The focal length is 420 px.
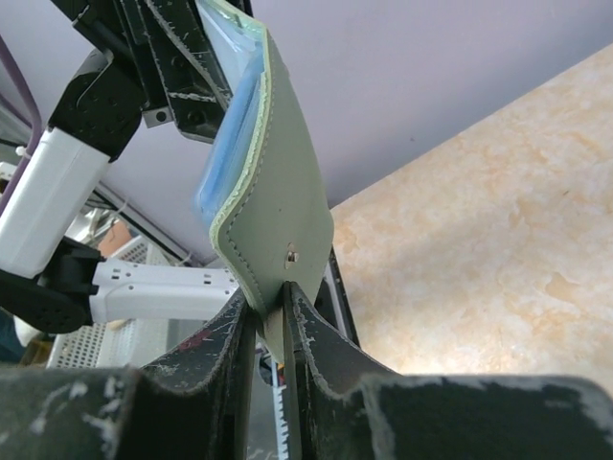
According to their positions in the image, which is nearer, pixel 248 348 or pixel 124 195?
pixel 248 348

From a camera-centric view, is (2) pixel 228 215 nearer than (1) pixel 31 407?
No

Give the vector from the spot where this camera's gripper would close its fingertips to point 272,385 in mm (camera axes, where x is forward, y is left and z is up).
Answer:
(451, 37, -205)

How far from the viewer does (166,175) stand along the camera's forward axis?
0.742 metres

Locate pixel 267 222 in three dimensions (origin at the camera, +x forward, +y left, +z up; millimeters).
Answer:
(120, 11, 2)

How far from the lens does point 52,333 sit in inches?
17.22

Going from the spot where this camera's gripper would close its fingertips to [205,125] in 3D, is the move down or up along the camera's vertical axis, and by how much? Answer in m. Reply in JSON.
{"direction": "up", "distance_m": 0.081}

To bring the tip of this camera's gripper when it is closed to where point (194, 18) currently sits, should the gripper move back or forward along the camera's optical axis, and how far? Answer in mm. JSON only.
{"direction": "forward", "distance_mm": 45}

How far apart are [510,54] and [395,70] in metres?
0.185

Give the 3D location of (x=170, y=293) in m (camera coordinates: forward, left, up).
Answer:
(0.464, 0.155, -0.073)

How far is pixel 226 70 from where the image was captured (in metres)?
0.179

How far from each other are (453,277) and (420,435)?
1.813ft

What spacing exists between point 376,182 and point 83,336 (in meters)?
0.694

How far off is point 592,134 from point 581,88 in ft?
0.324

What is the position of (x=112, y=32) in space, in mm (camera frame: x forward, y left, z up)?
(285, 138, 141)

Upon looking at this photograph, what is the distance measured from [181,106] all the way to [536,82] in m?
0.687

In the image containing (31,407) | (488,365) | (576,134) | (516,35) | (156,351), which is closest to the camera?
(31,407)

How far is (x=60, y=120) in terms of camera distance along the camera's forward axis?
1.014 ft

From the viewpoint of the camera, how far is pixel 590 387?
1.38 inches

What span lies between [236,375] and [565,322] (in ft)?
1.532

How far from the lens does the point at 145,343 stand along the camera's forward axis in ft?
2.420

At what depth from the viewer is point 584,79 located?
0.628 m

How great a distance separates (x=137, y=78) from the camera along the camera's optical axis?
0.973ft

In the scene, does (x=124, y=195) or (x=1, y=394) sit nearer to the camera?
(x=1, y=394)

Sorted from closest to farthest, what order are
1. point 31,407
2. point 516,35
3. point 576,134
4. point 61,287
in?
1. point 31,407
2. point 61,287
3. point 576,134
4. point 516,35

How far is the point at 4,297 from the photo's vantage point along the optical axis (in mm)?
398

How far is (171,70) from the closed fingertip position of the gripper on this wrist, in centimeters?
13.9
